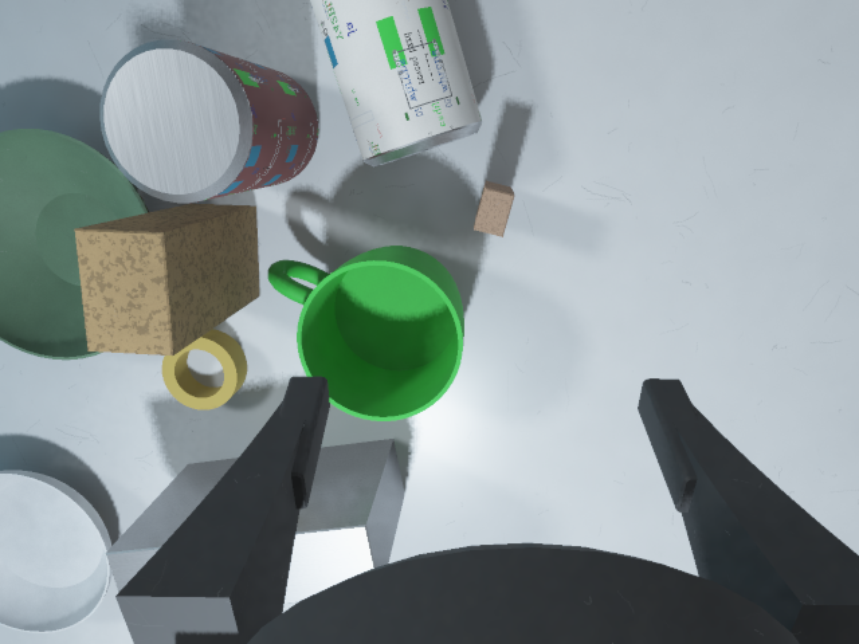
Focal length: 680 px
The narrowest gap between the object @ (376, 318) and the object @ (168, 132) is 0.040 m.
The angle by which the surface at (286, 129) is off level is 90°.
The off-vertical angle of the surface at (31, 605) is 41°.
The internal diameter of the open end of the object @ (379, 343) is 0.082 m.
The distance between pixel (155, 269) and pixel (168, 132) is 0.059 m.
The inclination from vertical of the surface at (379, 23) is 90°.
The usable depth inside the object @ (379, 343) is 0.067 m.
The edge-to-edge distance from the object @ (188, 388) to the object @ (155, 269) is 0.023 m.
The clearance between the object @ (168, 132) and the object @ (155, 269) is 0.013 m.
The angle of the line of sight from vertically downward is 16°.
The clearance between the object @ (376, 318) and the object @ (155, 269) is 0.020 m.
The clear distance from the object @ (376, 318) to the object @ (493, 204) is 0.031 m.
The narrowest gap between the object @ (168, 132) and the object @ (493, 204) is 0.100 m.
